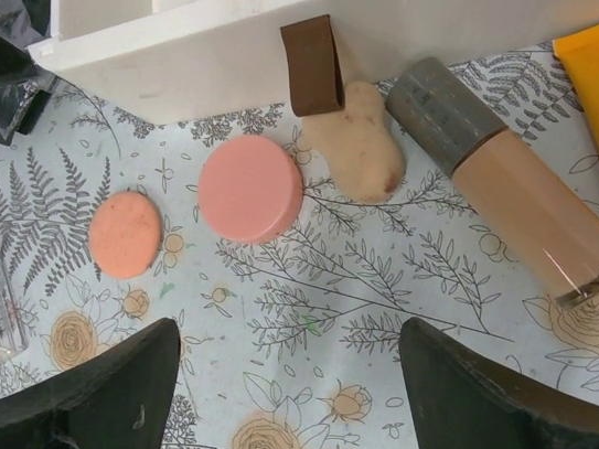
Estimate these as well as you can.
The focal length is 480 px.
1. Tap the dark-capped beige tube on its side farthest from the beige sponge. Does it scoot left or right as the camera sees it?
left
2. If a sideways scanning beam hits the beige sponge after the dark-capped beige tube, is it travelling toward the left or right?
left
